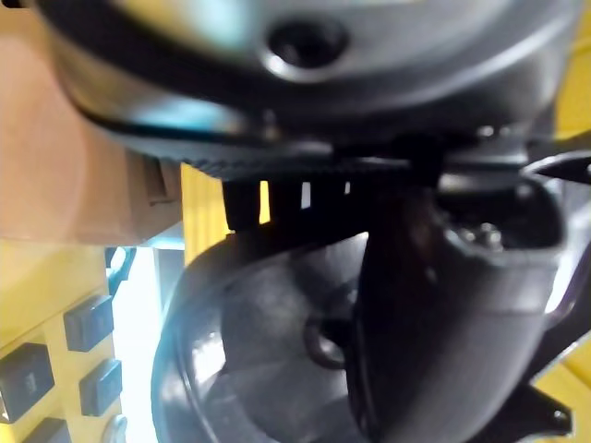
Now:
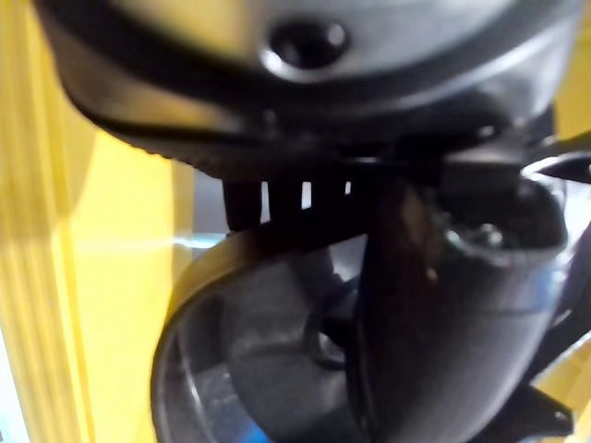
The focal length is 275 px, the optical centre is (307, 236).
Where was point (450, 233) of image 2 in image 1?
on the gripper
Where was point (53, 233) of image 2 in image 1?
[210, 187]
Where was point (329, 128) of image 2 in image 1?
on the gripper
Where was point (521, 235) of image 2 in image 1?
on the gripper
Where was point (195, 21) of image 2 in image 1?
moved
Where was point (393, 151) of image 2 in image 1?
on the gripper
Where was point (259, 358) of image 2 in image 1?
moved
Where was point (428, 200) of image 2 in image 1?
on the gripper
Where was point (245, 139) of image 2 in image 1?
on the gripper
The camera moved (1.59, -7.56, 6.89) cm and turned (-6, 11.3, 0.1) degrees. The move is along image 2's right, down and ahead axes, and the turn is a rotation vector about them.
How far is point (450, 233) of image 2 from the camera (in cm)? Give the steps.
In image 1: it moves with the camera, so can't triangulate
Depth by eye ≈ 4.8 cm
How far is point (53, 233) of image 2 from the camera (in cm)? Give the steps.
In image 1: (210, 187)
Lens distortion: small
With the camera's turn undone = (210, 187) rotated by (6, -11.3, -0.1) degrees = (140, 150)
Parallax in x = 140 − 53 = 87 px
Pixels from centre = 140 − 307 = -167 px
Depth = (focal length × move right − pixels from centre × move ahead) ÷ parallax = (275 × 1.59 − (-167) × 6.89) ÷ 87 = (437.25 − (-1150.63)) ÷ 87 = 1587.88 ÷ 87 = 18.3 cm
